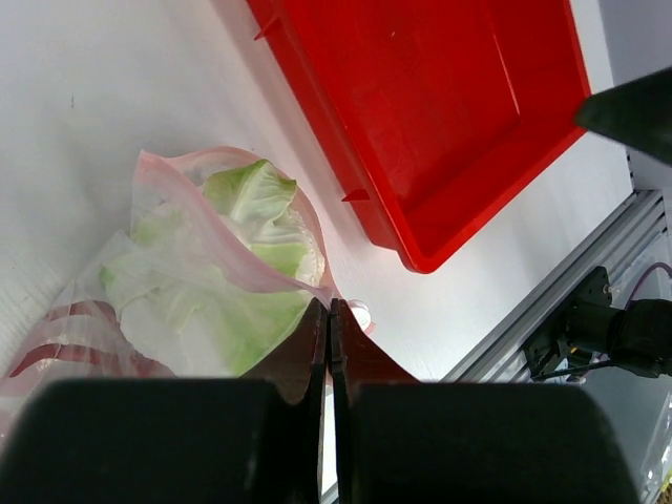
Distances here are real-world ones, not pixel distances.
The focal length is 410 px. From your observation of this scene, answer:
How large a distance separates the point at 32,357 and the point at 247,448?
299 millimetres

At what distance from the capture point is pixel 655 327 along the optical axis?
0.465 m

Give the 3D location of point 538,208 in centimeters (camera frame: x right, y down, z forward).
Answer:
(25.5, -6.1, 51.9)

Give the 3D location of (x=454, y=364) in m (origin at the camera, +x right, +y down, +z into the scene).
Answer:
(0.134, 0.125, 0.468)

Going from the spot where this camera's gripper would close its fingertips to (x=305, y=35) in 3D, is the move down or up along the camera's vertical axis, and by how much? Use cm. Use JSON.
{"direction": "up", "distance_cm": 16.0}

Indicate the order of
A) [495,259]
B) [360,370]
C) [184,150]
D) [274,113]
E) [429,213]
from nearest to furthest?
[360,370] → [184,150] → [274,113] → [429,213] → [495,259]

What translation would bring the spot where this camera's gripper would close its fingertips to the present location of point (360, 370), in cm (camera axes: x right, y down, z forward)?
(0.7, 0.4, -6.5)

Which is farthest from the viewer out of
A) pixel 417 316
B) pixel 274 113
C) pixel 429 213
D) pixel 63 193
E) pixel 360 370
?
pixel 417 316

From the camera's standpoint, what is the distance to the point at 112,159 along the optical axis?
276 mm

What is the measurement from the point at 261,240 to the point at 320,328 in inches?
4.01

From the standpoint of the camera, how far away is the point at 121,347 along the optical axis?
0.273 m

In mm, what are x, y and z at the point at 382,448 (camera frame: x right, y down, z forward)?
(3, 15, 31)

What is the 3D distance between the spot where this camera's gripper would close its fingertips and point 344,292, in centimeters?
23.4

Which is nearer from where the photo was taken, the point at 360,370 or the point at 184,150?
the point at 360,370

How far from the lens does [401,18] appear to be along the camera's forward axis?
1.251 feet

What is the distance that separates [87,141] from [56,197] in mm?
42

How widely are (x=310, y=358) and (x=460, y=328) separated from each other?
16.09 inches

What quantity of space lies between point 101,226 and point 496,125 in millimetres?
407

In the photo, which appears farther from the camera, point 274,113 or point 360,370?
point 274,113

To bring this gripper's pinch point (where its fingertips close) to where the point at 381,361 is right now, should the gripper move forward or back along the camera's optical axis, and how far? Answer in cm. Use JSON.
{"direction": "back", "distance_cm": 5.9}

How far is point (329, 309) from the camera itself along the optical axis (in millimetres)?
133

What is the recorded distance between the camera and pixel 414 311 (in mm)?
429

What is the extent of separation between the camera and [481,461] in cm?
3.0

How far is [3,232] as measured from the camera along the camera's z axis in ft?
0.822

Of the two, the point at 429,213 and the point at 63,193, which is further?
the point at 429,213

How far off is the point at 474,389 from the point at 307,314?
95 mm

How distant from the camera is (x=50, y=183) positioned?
0.260 metres
